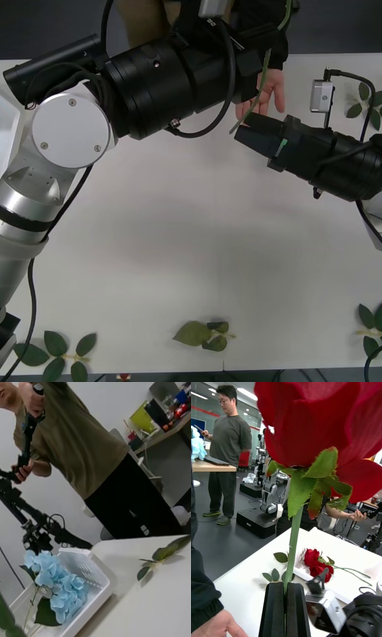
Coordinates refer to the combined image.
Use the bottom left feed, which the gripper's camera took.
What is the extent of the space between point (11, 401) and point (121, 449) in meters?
0.628

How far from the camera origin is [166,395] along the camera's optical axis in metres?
2.703

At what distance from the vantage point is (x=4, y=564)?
215.9 cm

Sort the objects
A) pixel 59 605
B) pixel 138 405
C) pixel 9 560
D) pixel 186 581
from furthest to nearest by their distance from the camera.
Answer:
pixel 138 405 > pixel 9 560 > pixel 59 605 > pixel 186 581

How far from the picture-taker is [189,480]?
287.5cm

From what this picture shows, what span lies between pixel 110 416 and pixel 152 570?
2.240 m

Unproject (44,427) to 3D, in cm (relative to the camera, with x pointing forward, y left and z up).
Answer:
(137.0, 24.6, 38.4)

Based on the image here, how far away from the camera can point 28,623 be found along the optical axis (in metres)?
0.782

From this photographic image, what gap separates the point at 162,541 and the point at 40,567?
31.9 cm

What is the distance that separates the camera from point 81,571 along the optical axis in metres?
0.760

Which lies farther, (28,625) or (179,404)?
(179,404)

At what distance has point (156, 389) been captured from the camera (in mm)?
2705

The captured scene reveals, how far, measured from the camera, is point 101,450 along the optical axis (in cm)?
136.2

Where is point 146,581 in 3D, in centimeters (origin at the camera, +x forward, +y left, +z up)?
(60.0, -10.9, -15.5)

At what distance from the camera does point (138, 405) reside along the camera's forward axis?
2.751 m

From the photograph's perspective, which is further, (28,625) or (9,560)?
(9,560)

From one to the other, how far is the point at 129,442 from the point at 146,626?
226.5 centimetres
